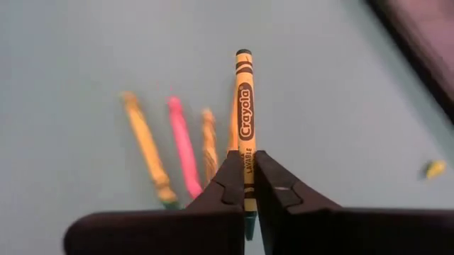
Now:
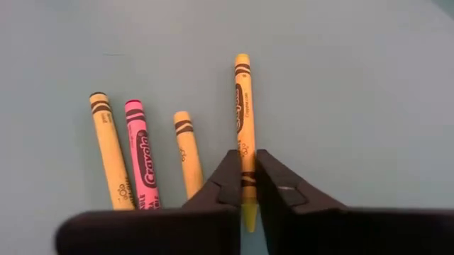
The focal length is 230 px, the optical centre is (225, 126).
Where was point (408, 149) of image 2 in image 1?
[335, 156]
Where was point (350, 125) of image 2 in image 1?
[306, 139]
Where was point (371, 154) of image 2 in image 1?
[315, 157]
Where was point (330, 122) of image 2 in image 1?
[294, 136]
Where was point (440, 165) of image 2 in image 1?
[350, 166]
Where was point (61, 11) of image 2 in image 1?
[110, 32]
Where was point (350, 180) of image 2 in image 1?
[302, 172]
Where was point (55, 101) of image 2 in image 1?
[113, 104]
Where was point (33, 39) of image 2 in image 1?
[90, 53]
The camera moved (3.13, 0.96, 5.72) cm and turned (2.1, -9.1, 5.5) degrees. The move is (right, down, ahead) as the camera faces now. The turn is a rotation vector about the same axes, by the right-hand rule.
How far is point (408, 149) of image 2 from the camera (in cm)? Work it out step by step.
Same point in image 1: (335, 156)
Lens distortion: small
Corrected for the turn = (335, 156) rotated by (-2.1, 9.1, -5.5) degrees = (388, 154)
Disparity in x = 388 - 408 = -20 px
Pixels from centre = 388 - 225 = 163 px
Depth = (focal length · move right - pixels from centre · move ahead) / disparity = (230 · 3.13 - 163 · 5.72) / (-20) = (719.9 - 932.36) / (-20) = -212.46 / (-20) = 10.6 cm
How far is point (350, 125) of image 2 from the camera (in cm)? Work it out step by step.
Same point in image 1: (306, 139)
Lens distortion: small
Corrected for the turn = (306, 139) rotated by (-2.1, 9.1, -5.5) degrees = (351, 138)
Disparity in y = 138 - 125 = 13 px
Pixels from centre = 138 - 126 = 12 px
Depth = (focal length · move down - pixels from centre · move ahead) / disparity = (230 · 0.96 - 12 · 5.72) / 13 = (220.8 - 68.64) / 13 = 152.16 / 13 = 11.7 cm
